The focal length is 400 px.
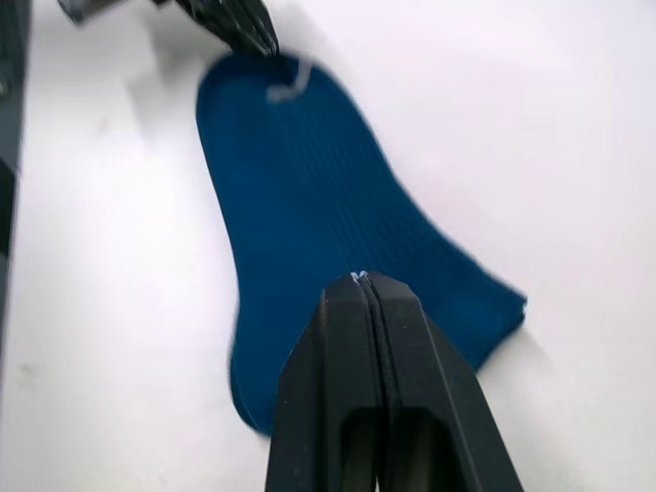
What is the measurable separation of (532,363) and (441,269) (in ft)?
0.148

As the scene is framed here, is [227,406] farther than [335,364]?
Yes

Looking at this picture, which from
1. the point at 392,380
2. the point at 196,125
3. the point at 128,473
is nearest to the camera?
the point at 392,380

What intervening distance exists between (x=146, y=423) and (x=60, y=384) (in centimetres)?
3.9

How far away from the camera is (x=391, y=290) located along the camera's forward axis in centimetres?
7.8

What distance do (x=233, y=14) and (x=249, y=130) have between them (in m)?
0.061

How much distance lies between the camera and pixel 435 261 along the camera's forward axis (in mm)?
154

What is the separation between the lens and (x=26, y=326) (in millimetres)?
161

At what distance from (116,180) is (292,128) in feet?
0.300

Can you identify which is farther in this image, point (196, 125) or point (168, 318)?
point (196, 125)

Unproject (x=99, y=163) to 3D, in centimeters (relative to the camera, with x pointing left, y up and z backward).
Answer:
(11.6, 4.2, -20.6)

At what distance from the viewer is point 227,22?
20.4 centimetres

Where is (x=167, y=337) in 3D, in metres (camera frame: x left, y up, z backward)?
(0.061, -0.035, -0.154)

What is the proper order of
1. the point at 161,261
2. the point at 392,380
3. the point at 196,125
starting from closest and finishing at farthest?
1. the point at 392,380
2. the point at 161,261
3. the point at 196,125

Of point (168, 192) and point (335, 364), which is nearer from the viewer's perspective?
point (335, 364)

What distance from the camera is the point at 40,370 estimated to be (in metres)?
0.151

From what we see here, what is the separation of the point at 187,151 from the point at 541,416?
0.192 m

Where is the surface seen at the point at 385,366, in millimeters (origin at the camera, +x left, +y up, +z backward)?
(-9, -18, -61)

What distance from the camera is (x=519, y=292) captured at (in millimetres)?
153

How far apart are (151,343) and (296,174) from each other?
0.304 feet

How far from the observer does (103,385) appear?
0.147 metres

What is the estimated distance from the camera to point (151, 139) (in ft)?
0.696

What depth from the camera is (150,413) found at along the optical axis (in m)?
0.140
